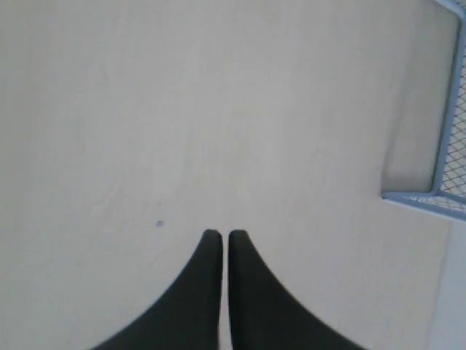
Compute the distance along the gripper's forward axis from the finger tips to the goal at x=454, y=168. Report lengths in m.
0.257
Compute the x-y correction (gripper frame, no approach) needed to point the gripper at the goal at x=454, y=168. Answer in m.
right by 0.243, then down by 0.072
